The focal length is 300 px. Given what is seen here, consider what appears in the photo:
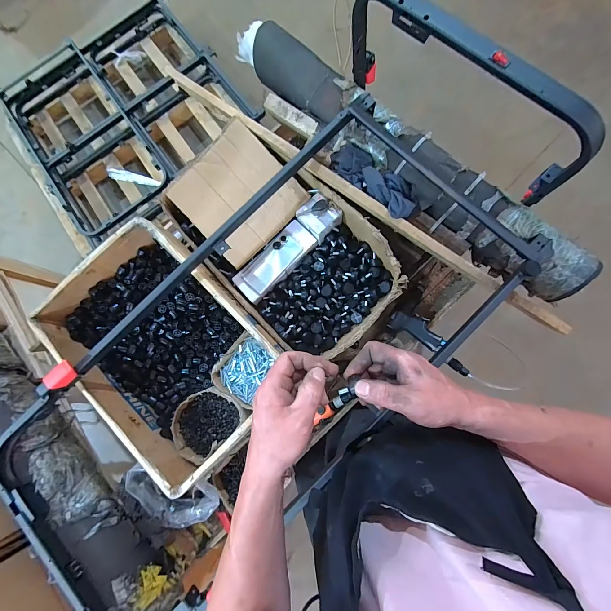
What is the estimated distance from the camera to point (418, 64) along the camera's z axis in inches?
63.16

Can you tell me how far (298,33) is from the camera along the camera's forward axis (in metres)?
1.55

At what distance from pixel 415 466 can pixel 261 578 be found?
0.665ft

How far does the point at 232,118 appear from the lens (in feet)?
2.32

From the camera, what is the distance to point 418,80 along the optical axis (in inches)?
65.12

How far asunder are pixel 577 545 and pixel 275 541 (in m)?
0.28

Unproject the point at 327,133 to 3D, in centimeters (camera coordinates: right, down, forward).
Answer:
(4.7, -37.0, 64.1)

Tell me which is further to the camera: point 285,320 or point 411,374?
point 285,320

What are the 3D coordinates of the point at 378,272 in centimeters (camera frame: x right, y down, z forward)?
(18.2, -8.3, 74.5)

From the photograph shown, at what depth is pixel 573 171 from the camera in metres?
0.50

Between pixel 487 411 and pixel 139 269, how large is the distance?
0.78 meters

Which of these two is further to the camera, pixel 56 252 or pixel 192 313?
pixel 56 252

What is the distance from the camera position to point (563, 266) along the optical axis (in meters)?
0.59

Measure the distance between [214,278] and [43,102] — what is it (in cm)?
186.2

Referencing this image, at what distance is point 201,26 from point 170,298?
1.93 metres

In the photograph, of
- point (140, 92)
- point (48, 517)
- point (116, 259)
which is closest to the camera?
point (48, 517)

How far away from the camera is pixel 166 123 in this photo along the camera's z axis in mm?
1610

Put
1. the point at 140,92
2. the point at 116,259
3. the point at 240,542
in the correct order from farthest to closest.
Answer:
the point at 140,92
the point at 116,259
the point at 240,542

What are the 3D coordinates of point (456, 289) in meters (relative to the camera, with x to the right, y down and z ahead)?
(0.413, -0.045, 0.815)

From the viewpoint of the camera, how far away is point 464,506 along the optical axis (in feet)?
0.87

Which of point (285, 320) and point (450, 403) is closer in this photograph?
point (450, 403)

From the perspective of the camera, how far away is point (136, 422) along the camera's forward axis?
659mm

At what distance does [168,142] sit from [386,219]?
152.8 centimetres
